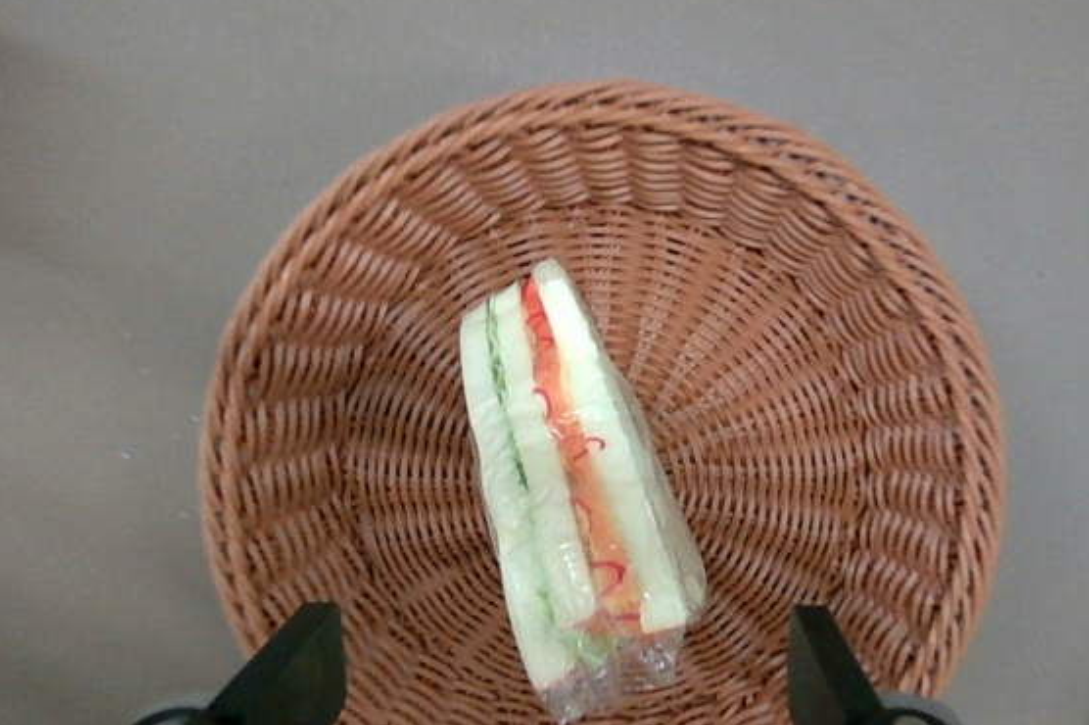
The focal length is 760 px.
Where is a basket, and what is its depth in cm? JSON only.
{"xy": [794, 339], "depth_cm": 31.0}
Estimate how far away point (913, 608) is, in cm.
28.5
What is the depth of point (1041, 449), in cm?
32.8
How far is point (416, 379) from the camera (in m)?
0.315
